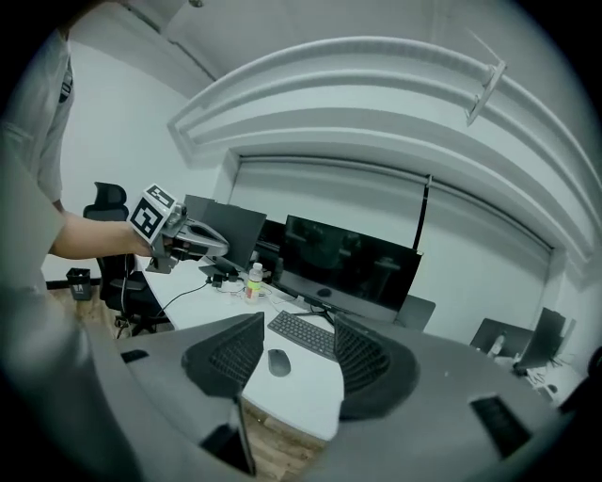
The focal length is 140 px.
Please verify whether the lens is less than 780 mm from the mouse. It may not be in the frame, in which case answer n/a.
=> yep
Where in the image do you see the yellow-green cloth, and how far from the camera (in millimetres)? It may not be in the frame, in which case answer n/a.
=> n/a
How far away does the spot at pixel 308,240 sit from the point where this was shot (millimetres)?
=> 643 mm
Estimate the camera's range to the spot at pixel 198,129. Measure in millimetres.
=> 1140 mm
